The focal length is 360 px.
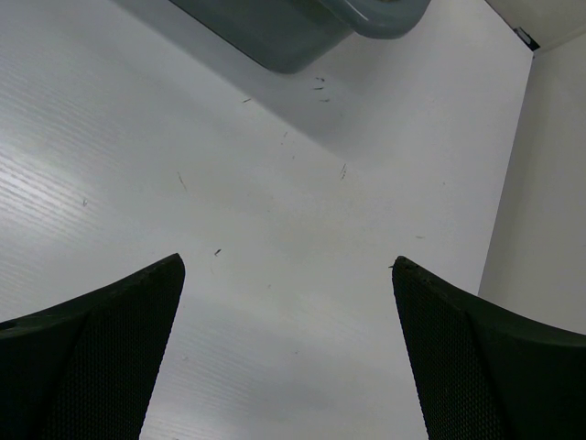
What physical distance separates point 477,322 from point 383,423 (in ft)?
1.095

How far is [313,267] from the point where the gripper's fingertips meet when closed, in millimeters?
195

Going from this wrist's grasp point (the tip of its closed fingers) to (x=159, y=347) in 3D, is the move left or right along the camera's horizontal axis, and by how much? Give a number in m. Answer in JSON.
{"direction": "left", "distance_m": 0.044}

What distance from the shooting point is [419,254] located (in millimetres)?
405

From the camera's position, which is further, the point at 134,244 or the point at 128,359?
the point at 134,244

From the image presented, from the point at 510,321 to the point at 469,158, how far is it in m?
0.428

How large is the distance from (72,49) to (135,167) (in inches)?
3.86

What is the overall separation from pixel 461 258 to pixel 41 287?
417 millimetres

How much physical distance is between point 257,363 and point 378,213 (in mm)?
193

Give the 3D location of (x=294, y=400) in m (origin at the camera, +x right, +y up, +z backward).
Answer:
(-0.006, -0.162, -0.317)

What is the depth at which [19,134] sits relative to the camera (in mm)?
248

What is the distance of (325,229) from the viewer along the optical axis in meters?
0.352

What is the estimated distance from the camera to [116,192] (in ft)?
0.893

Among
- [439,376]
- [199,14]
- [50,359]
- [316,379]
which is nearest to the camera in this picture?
[50,359]

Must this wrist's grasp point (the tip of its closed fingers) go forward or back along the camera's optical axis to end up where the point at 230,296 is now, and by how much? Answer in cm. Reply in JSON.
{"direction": "forward", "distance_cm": 15.3}

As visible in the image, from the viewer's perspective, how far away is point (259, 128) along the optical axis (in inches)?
13.07

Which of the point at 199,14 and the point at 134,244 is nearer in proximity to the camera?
the point at 134,244

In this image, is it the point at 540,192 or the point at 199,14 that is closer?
the point at 199,14

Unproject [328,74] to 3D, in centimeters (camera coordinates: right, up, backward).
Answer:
(2.8, 14.9, -37.4)

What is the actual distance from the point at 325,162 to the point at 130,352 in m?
0.284

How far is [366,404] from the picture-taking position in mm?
350

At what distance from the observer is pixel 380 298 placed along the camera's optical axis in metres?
0.372

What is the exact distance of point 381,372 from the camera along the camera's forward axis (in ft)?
1.191

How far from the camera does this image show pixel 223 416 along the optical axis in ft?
0.947

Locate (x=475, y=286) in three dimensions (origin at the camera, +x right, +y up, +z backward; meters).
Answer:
(0.215, -0.085, -0.439)

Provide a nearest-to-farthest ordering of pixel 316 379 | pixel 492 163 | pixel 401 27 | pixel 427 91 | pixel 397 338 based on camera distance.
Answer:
pixel 401 27, pixel 316 379, pixel 397 338, pixel 427 91, pixel 492 163

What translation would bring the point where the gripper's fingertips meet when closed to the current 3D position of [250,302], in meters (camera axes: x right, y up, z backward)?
(-0.038, -0.054, -0.161)
